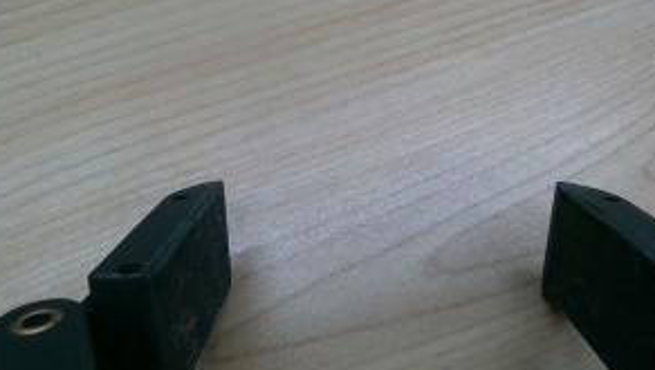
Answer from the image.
The picture puts the spot at [434, 357] at a depth of 9.9 centimeters.
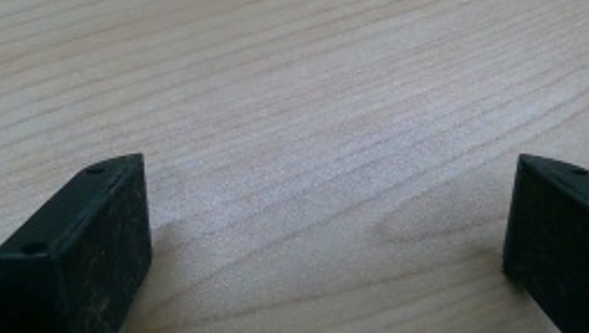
The picture puts the spot at [389, 324] at a depth of 10.1 centimeters.
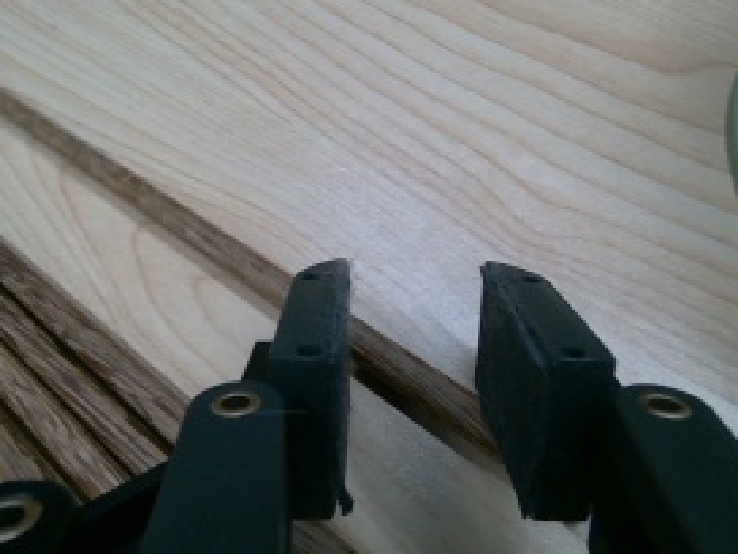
The picture puts the spot at [104, 506] at a depth of 6.1 centimeters.
